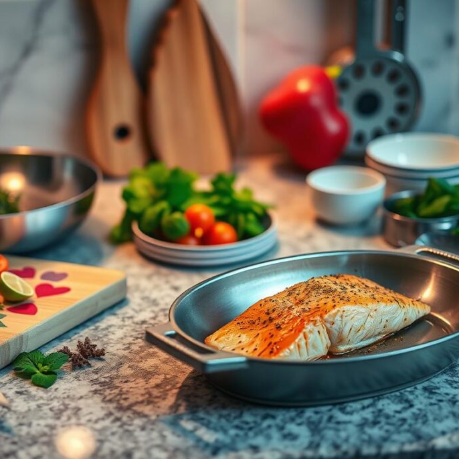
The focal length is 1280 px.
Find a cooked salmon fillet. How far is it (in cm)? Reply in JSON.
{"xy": [318, 319], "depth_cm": 113.6}
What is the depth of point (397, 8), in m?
1.681
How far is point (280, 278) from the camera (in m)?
1.259
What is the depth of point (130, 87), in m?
1.673
